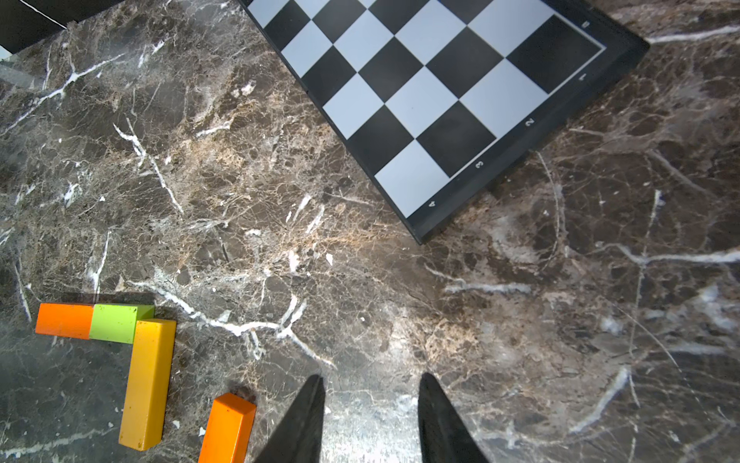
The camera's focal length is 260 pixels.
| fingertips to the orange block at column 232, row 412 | Left: 10 cm / down: 10 cm / forward: 5 cm |
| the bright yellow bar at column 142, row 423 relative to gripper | Left: 18 cm / down: 13 cm / forward: 6 cm |
